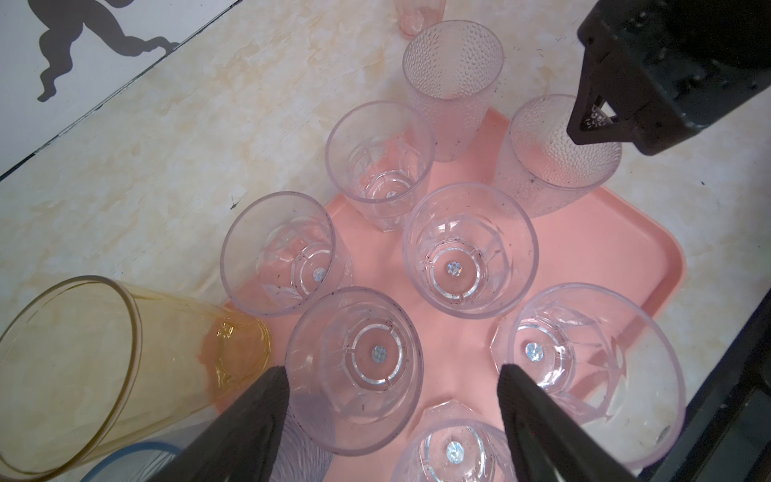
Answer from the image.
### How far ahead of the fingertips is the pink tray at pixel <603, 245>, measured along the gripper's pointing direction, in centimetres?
~14.8 cm

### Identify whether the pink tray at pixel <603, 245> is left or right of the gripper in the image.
right

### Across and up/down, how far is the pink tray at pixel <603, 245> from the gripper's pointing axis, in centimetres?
right by 19.6 cm; down by 3.4 cm

